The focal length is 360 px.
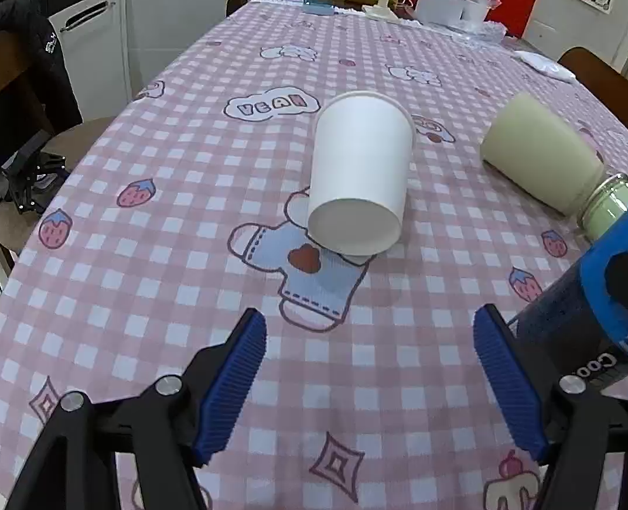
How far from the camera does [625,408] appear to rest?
60 millimetres

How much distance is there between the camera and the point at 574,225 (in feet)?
0.883

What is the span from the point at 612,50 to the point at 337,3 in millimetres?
1278

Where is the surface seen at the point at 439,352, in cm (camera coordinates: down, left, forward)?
(5.4, -6.6, 18.3)

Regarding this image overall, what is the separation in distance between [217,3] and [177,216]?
4.065ft

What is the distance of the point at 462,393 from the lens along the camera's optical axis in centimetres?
16.8

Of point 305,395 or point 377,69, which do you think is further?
point 377,69

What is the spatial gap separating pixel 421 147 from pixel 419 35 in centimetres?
44.8

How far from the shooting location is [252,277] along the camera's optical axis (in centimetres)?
20.2

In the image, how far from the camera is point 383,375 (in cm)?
17.3

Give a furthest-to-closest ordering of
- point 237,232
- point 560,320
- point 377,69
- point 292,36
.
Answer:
1. point 292,36
2. point 377,69
3. point 237,232
4. point 560,320

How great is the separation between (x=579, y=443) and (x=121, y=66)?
1649 mm

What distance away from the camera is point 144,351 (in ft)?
0.539

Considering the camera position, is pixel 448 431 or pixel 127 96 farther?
pixel 127 96

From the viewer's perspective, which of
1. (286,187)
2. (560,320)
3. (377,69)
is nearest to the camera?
(560,320)

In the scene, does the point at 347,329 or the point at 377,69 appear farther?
the point at 377,69

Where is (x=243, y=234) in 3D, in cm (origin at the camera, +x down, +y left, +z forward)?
(-1.2, 4.3, 22.1)

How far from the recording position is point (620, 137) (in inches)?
18.17

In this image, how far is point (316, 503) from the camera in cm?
12.9

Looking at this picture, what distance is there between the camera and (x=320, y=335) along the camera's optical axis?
184 mm

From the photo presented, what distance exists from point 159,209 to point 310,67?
28.1cm

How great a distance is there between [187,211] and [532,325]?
0.213 meters

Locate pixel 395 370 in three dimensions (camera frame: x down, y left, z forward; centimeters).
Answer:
(6.0, -4.0, 17.5)
